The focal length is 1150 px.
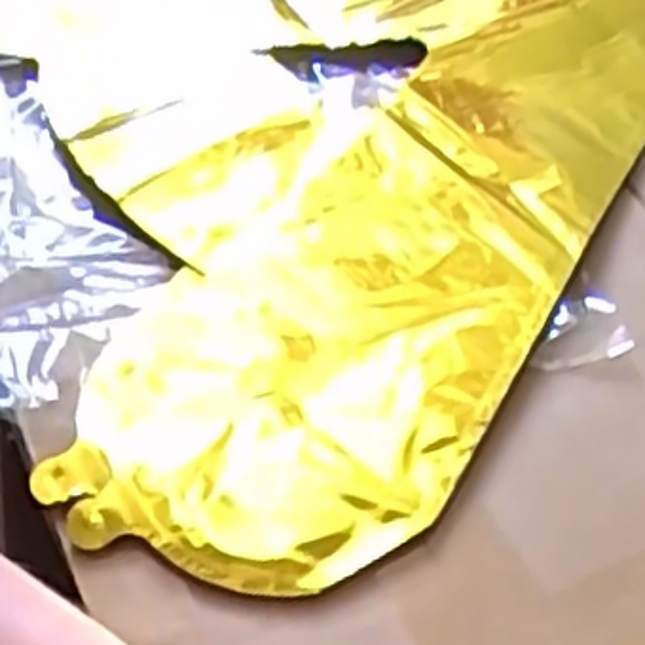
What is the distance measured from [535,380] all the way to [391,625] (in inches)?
4.20

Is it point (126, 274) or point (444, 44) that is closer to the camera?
point (126, 274)

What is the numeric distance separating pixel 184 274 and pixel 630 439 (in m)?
0.164

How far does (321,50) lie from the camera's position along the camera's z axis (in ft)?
1.706

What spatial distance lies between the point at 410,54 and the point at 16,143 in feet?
0.580

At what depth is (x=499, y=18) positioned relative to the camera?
0.537 meters

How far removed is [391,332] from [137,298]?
0.091 metres

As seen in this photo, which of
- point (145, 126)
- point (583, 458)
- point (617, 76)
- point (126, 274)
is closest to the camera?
point (583, 458)

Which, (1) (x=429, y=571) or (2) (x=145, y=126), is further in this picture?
(2) (x=145, y=126)

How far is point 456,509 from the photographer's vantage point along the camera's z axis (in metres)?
0.353

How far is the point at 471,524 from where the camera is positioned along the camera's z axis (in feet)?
1.148

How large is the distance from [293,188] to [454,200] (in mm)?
64

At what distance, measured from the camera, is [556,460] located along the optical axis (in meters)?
0.369

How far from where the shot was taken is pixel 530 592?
0.336 m

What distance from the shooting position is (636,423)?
1.248 ft

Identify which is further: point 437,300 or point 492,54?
point 492,54

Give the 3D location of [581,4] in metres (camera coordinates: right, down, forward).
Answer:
(0.125, -0.153, 0.547)

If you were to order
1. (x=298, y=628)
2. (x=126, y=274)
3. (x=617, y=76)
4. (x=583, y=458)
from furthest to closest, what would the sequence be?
1. (x=617, y=76)
2. (x=126, y=274)
3. (x=583, y=458)
4. (x=298, y=628)

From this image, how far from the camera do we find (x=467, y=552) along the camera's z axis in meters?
0.343

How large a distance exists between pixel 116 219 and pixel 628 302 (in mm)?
192

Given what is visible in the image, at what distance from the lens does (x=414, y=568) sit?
13.31 inches

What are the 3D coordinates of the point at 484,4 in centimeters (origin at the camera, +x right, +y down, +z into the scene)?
(7.8, -15.2, 54.4)

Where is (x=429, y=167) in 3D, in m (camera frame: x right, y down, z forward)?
(0.042, -0.061, 0.451)
